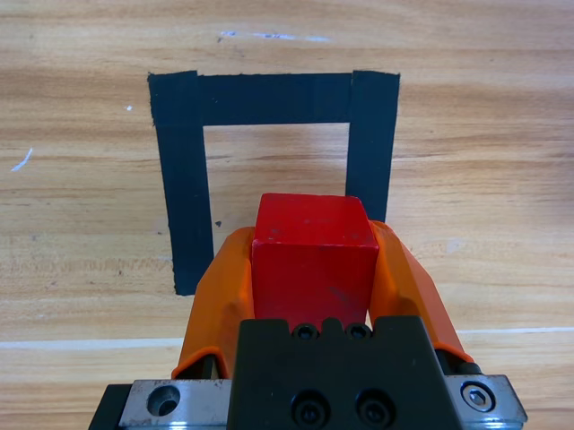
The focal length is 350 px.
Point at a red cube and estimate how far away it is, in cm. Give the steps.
Position in the image: (316, 248)
Edges: (252, 260), (375, 265)
Size in pixels = sqrt((375 - 252)^2 + (265 - 260)^2) = 123 px
Actual size: about 4.1 cm
Distance from the camera = focal length * actual size / size in pixels = 350 * 4.1 / 123 = 11.7 cm
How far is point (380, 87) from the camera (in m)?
0.146
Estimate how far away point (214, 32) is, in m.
0.137
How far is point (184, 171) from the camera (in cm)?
15.6
